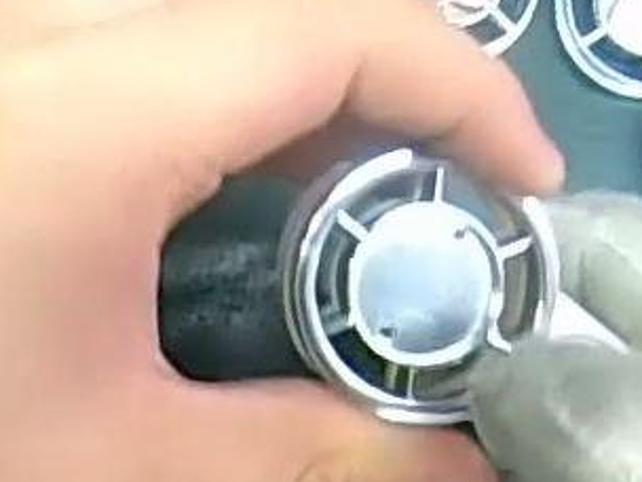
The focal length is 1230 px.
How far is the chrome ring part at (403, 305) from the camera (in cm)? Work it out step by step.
Edges: (280, 293), (561, 293)
Real span ≈ 4.0 cm
Span in the image = 561 − 280 = 281 px
Distance from the camera = focal length × real span ÷ span in the image = 1230 × 4.0 ÷ 281 = 17.5 cm
